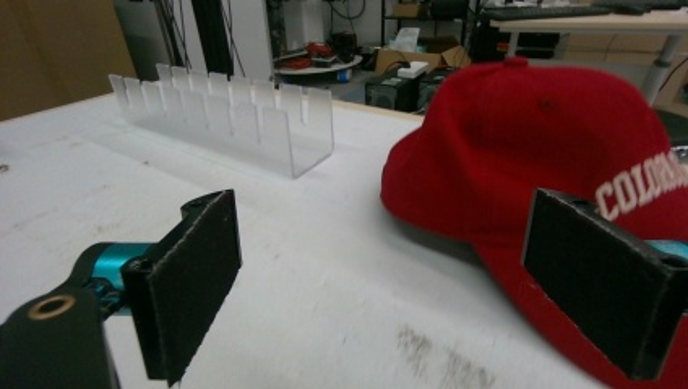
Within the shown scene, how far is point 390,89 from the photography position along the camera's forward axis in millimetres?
1630

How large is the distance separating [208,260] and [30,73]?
6.760 ft

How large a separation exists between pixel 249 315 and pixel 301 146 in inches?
8.40

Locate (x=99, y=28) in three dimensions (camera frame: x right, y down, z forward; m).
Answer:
(-1.200, -0.816, 1.721)

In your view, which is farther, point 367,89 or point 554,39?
point 554,39

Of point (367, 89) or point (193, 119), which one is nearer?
point (193, 119)

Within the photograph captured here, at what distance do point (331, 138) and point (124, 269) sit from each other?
31.1 cm

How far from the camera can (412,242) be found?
0.252 meters

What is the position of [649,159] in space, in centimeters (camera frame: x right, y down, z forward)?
(16.5, -1.8, 18.9)

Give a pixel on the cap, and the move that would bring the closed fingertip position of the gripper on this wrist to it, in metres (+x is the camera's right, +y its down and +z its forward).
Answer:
(526, 154), offset (0.101, -0.030, 0.098)

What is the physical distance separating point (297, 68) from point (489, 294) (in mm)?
2975

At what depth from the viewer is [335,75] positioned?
3.072 metres

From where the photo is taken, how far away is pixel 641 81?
148.3 cm

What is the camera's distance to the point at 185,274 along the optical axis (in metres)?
0.072

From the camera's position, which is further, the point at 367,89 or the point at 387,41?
the point at 387,41

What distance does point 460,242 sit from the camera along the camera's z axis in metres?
0.250

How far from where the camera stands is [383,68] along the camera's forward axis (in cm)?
266.9

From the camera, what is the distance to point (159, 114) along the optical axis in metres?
0.411
